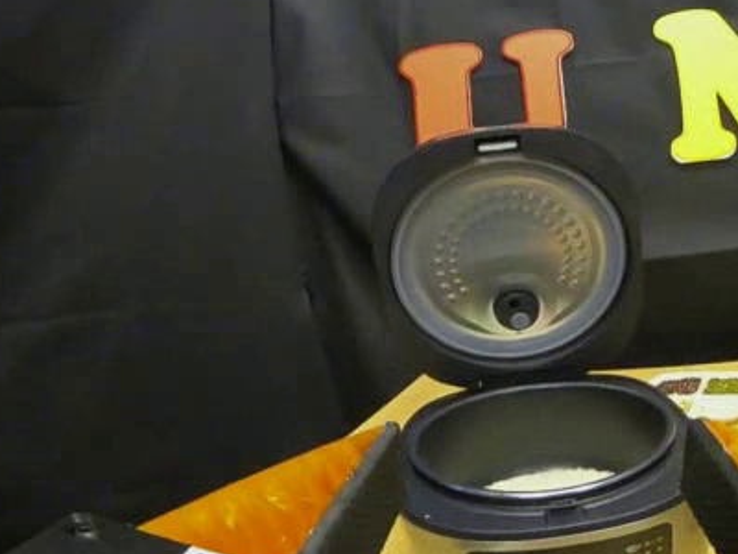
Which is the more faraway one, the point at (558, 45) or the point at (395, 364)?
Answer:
The point at (395, 364).
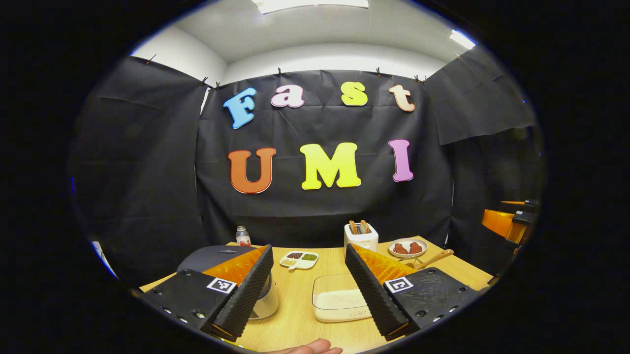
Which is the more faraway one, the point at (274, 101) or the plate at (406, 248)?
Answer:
The point at (274, 101).
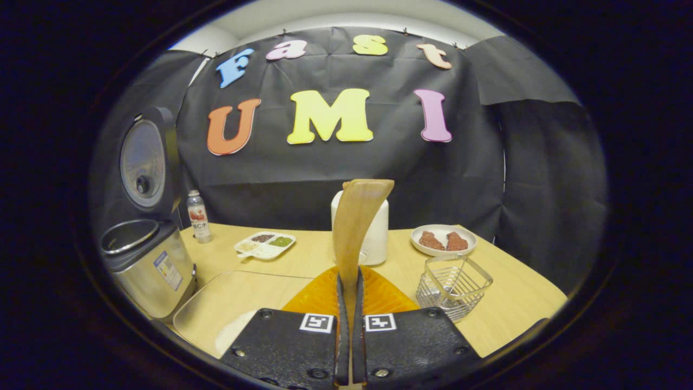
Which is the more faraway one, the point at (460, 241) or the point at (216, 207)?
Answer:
The point at (216, 207).
